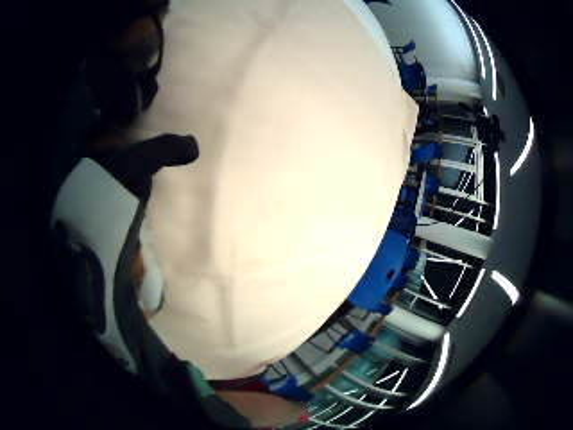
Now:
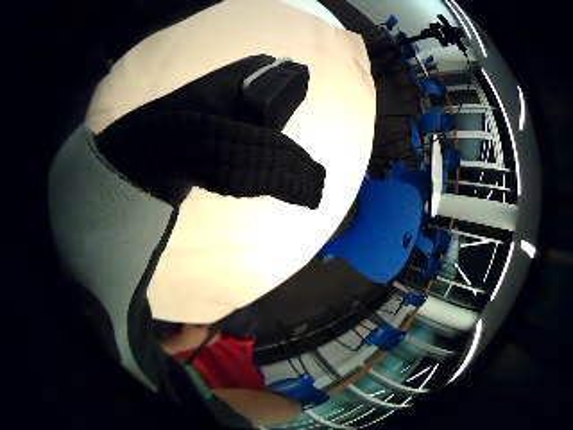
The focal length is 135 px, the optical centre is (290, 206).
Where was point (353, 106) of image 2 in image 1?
[394, 189]
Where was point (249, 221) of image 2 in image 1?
[306, 309]
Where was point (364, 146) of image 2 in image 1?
[387, 222]
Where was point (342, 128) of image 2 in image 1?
[382, 216]
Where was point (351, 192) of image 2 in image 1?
[368, 262]
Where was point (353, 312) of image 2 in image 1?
hidden
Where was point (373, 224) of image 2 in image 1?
hidden
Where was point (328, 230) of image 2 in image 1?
[347, 292]
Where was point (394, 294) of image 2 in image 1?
hidden
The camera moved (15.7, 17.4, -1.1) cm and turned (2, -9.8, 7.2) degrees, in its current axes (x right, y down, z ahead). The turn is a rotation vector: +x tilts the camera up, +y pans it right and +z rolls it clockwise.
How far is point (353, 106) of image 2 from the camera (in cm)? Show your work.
In image 1: (394, 189)
Lens distortion: too large to triangulate
Depth ≈ 26.1 cm
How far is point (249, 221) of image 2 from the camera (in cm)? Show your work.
In image 1: (306, 309)
Lens distortion: too large to triangulate
Depth ≈ 21.1 cm
